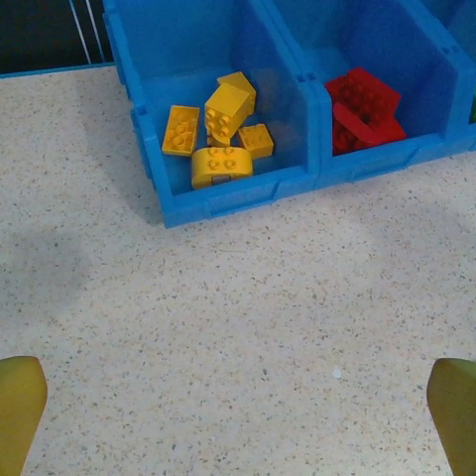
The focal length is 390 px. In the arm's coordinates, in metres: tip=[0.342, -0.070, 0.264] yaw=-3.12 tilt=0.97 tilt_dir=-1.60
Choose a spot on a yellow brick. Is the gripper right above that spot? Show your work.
Yellow brick: at (227, 104)
Where the gripper would land: (212, 426)
Offset right in the picture ≈ 0.003 m
Offset up in the picture ≈ 0.287 m
Picture right, in the arm's axes = (cos(yaw), sin(yaw)) = (cos(-3.12), sin(-3.12)) = (-1.000, -0.022)
Picture up, in the arm's axes = (-sin(yaw), cos(yaw)) = (0.022, -1.000)
Move = offset right × picture right + offset up × picture up = 0.003 × (-1.000, -0.022) + 0.287 × (0.022, -1.000) = (0.003, -0.287) m
Target = tip + move = (0.342, -0.070) + (0.003, -0.287) = (0.345, -0.357) m
Length of the move = √(0.003² + (-0.287)²) = 0.287 m
Lined up (within 0.02 m)? 0.287 ≥ 0.02, so no
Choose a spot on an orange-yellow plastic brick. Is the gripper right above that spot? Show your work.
Orange-yellow plastic brick: at (179, 143)
Where the gripper would land: (212, 426)
Offset right in the picture ≈ -0.045 m
Offset up in the picture ≈ 0.274 m
Picture right, in the arm's axes = (cos(yaw), sin(yaw)) = (cos(-3.12), sin(-3.12)) = (-1.000, -0.022)
Picture up, in the arm's axes = (-sin(yaw), cos(yaw)) = (0.022, -1.000)
Move = offset right × picture right + offset up × picture up = -0.045 × (-1.000, -0.022) + 0.274 × (0.022, -1.000) = (0.051, -0.273) m
Target = tip + move = (0.342, -0.070) + (0.051, -0.273) = (0.393, -0.343) m
Length of the move = √(0.051² + (-0.273)²) = 0.278 m
Lined up (within 0.02 m)? 0.278 ≥ 0.02, so no
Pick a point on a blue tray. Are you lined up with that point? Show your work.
Blue tray: at (430, 49)
Where the gripper would land: (212, 426)
Offset right in the picture ≈ 0.200 m
Offset up in the picture ≈ 0.330 m
Picture right, in the arm's axes = (cos(yaw), sin(yaw)) = (cos(-3.12), sin(-3.12)) = (-1.000, -0.022)
Picture up, in the arm's axes = (-sin(yaw), cos(yaw)) = (0.022, -1.000)
Move = offset right × picture right + offset up × picture up = 0.200 × (-1.000, -0.022) + 0.330 × (0.022, -1.000) = (-0.193, -0.334) m
Target = tip + move = (0.342, -0.070) + (-0.193, -0.334) = (0.149, -0.404) m
Length of the move = √((-0.193)² + (-0.334)²) = 0.386 m
Lined up (within 0.02 m)? 0.386 ≥ 0.02, so no
